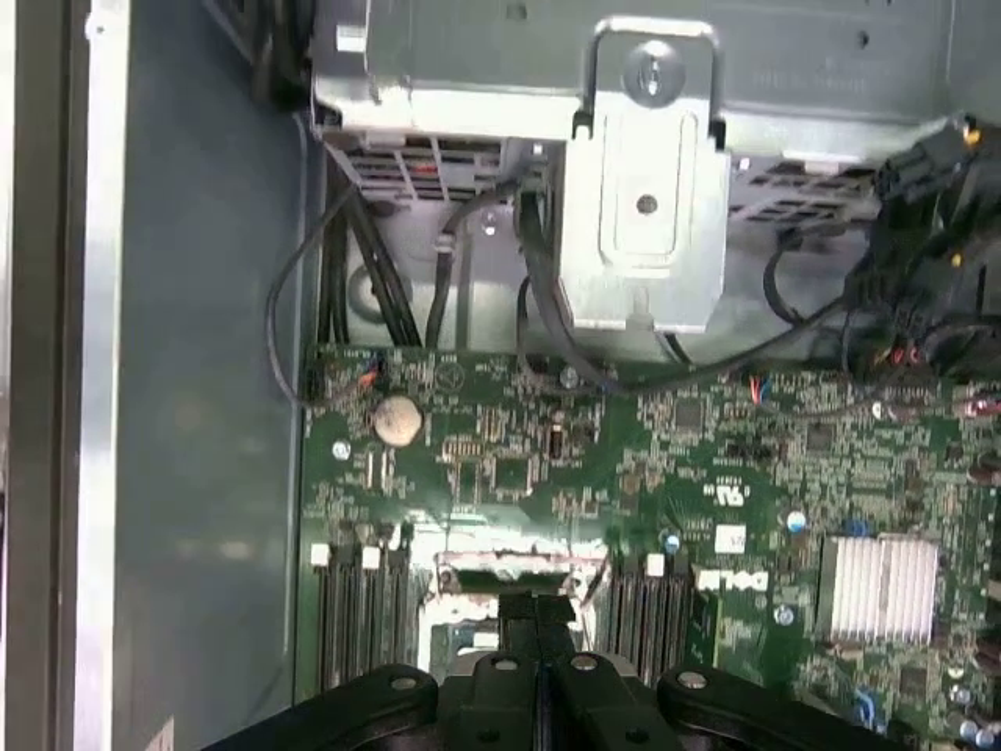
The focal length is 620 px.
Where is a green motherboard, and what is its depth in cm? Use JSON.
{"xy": [721, 501], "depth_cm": 26.9}
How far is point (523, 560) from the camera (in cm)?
26.8
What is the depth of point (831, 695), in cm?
27.5
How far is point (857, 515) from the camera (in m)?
0.271
